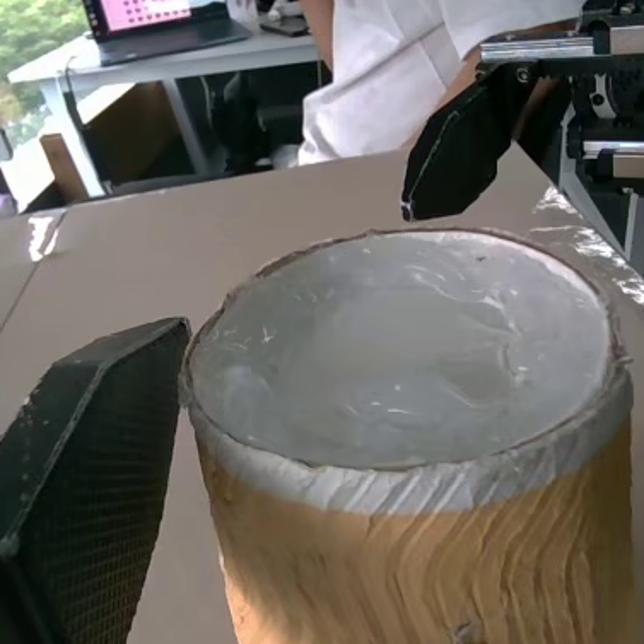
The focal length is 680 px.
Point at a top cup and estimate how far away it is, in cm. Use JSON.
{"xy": [412, 448], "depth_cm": 6.9}
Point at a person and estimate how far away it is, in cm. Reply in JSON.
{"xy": [446, 7], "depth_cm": 75.4}
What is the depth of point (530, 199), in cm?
48.0
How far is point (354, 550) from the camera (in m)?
0.070
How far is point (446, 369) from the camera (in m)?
0.083
